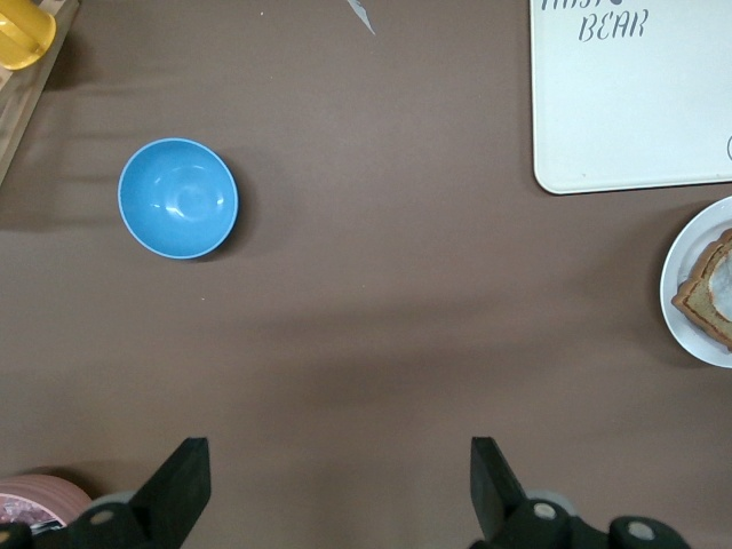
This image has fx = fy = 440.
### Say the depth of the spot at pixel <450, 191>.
0.547 m.

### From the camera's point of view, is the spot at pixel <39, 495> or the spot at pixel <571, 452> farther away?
The spot at pixel <571, 452>.

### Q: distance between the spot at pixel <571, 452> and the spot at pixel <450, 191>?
0.385 m.

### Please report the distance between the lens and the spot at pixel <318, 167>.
0.540 m.

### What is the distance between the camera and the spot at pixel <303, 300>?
0.561 m.

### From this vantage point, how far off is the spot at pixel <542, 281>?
0.563 m.

